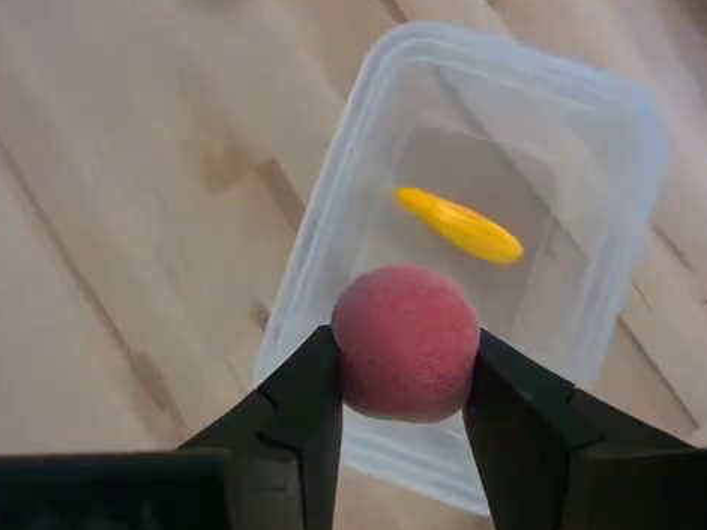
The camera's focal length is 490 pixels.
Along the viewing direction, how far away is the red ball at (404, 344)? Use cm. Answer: About 8.7 cm from the camera.
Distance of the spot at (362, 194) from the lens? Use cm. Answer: It's about 24.1 cm away.
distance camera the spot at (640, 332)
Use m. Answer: Around 0.226 m.
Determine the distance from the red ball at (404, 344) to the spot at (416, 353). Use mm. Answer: Straight line: 3 mm.
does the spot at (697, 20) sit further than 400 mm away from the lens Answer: Nope
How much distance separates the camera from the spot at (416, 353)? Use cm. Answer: It's roughly 8.6 cm from the lens.
